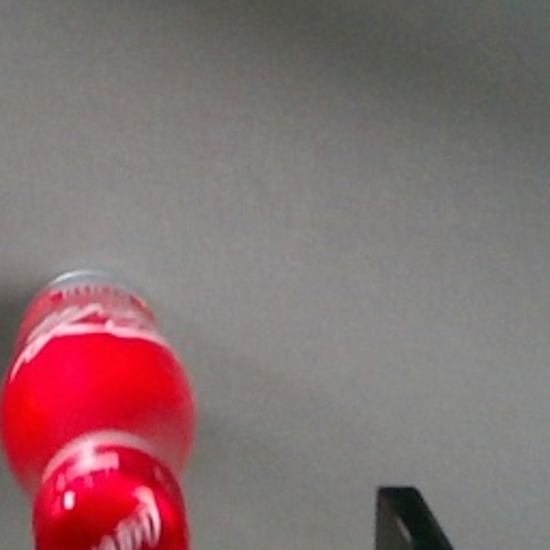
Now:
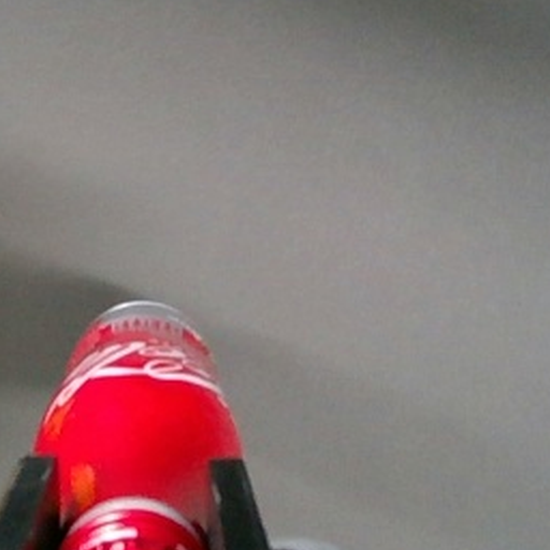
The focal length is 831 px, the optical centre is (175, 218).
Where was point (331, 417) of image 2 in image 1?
[224, 486]
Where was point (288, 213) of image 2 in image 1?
[169, 255]
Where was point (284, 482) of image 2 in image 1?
out of view
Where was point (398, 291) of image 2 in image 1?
[292, 339]
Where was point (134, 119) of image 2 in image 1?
out of view
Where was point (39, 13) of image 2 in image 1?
out of view
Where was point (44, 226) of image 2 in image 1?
out of view
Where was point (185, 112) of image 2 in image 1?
[51, 143]
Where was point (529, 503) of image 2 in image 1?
out of view
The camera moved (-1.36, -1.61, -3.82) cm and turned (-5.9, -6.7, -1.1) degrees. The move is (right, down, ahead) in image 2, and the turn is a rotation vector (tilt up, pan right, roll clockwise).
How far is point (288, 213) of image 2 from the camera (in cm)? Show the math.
Same point in image 1: (169, 255)
Lens distortion: small
Corrected for the turn = (169, 255) rotated by (5.9, 6.7, 1.1) degrees = (267, 170)
Parallax in y = 170 - 213 = -43 px
Pixels from centre = 170 - 218 = -48 px
Depth = (focal length * move down - pixels from centre * move ahead) / parallax = (831 * (-1.61) - (-48) * (-3.82)) / (-43) = (-1337.91 - 183.36) / (-43) = -1521.27 / (-43) = 35.4 cm
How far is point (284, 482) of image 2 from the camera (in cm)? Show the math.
Same point in image 1: out of view, so can't triangulate
Depth by eye ~ 38.0 cm
